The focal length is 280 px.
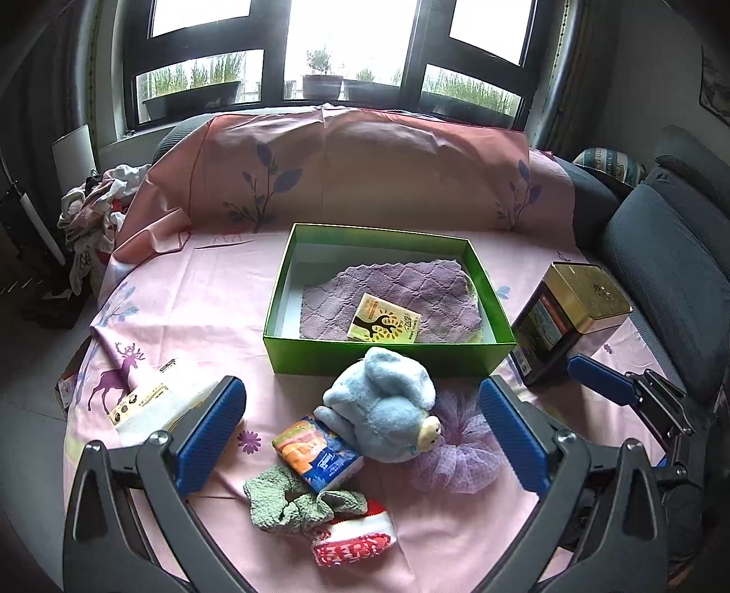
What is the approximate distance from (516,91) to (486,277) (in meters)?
1.353

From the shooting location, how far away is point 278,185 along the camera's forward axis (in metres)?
0.500

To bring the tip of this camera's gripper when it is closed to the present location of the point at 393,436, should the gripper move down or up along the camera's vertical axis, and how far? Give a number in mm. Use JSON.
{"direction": "down", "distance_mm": 76}

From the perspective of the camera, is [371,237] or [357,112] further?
[357,112]

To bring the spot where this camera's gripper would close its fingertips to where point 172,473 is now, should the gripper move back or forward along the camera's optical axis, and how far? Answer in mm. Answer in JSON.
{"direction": "back", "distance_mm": 76}

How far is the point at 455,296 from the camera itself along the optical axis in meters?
0.375

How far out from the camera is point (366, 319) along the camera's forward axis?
1.040 ft

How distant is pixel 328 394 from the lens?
0.714 ft

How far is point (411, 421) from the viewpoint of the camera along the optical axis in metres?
0.207

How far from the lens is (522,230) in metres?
0.637

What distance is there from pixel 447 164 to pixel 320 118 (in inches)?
11.45

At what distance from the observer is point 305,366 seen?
291mm

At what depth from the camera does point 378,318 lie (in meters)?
0.320

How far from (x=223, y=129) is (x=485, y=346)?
592 millimetres

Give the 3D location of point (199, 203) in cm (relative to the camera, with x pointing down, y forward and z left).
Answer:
(-19.5, 47.9, 34.4)

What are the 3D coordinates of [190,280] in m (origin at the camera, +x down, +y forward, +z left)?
(-0.028, 0.373, 0.272)

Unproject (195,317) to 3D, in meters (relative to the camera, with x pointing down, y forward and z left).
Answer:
(0.026, 0.329, 0.231)

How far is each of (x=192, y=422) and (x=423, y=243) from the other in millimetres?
395

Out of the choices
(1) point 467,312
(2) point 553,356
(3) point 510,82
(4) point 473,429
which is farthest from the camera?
(3) point 510,82

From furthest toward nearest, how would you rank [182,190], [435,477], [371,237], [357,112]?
[357,112], [182,190], [371,237], [435,477]

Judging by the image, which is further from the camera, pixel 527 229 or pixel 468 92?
pixel 468 92

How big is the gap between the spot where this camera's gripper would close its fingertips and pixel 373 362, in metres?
0.099

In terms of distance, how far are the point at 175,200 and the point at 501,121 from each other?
1548 mm

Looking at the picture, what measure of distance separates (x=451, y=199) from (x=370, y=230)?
283 mm

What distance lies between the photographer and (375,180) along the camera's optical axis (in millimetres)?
534

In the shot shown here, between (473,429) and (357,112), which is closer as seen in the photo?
(473,429)

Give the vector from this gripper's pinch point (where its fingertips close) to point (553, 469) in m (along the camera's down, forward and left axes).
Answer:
(0.015, -0.074, -0.054)
